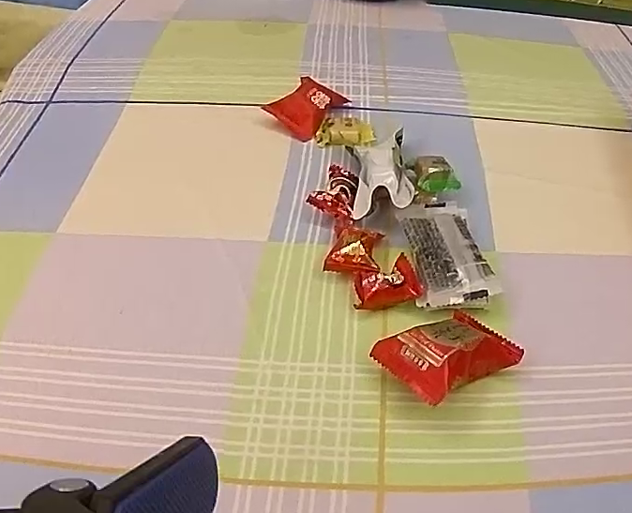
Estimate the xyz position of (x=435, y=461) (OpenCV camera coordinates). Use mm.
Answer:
(56, 100, 327)

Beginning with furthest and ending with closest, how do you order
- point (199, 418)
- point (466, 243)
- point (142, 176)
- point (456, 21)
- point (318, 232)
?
point (456, 21) → point (142, 176) → point (318, 232) → point (466, 243) → point (199, 418)

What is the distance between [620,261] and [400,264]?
0.510ft

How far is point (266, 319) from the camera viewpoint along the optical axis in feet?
1.307

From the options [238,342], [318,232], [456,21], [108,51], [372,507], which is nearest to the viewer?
[372,507]

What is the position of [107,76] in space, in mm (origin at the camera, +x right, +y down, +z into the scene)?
(-198, -165, 619)

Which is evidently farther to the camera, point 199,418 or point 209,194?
point 209,194

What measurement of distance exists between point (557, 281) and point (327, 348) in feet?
0.504

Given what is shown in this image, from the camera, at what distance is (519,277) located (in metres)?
0.427

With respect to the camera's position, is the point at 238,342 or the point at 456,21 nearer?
the point at 238,342

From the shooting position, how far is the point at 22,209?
0.475 m

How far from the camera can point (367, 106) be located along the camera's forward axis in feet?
1.904

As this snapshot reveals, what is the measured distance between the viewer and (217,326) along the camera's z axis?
1.297ft

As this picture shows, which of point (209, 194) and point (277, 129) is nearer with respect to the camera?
point (209, 194)

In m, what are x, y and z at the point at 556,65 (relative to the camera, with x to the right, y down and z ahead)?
(0.236, -0.195, 0.658)

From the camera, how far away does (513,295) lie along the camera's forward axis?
41.4 cm

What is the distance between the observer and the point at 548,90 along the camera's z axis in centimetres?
61.7

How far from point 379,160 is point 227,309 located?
0.154m

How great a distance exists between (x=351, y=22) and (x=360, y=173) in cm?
28.8

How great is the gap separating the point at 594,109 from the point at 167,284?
0.412 meters

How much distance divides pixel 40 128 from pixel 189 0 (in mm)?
286

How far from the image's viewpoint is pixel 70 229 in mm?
459

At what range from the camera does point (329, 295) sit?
0.414m
